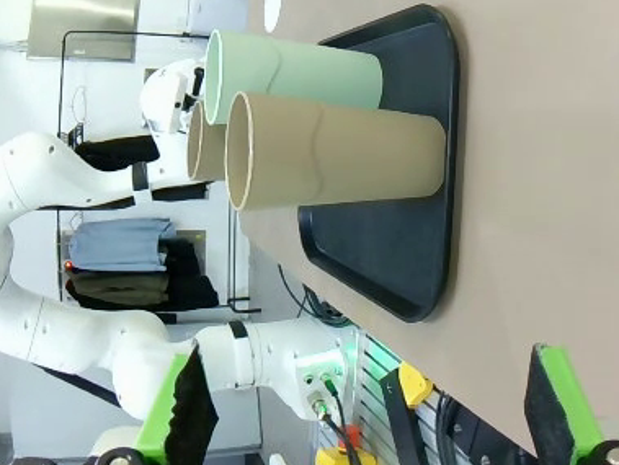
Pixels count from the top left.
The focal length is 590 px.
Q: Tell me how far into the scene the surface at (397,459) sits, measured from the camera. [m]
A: That's 0.840 metres.
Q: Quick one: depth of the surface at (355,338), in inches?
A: Close to 37.8 inches.
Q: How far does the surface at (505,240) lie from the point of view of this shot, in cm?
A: It's 38.4 centimetres away.
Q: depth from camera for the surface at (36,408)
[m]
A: It's roughly 4.094 metres from the lens.
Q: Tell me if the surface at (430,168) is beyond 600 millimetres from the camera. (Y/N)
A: N
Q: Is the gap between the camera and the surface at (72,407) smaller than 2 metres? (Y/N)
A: N
